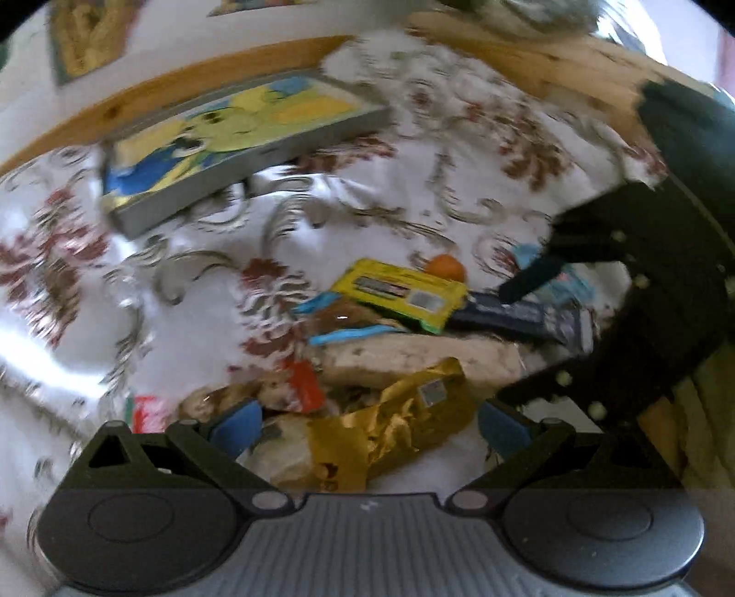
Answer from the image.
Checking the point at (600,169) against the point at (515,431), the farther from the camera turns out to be the point at (600,169).
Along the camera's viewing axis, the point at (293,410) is 8.3 inches out.
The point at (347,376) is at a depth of 8.4 inches.
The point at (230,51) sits 17.3 inches from the camera.
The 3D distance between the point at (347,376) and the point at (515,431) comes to 5.0 inches.
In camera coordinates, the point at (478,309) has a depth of 10.2 inches.
